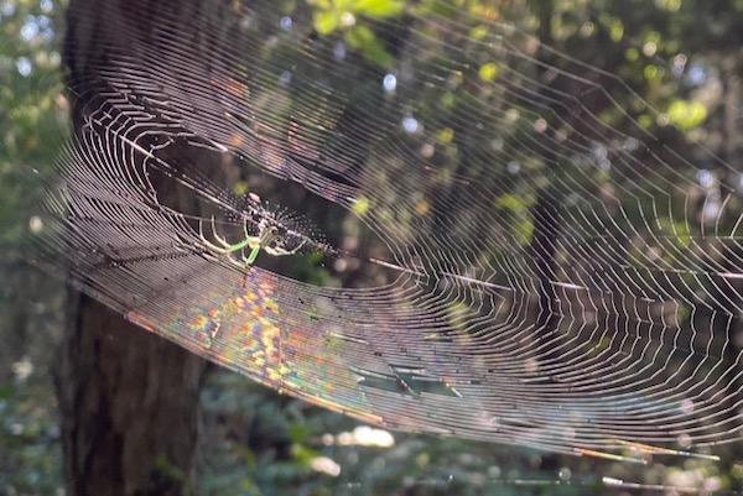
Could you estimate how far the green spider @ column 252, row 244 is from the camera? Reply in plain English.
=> The green spider @ column 252, row 244 has a depth from the camera of 0.309 m.
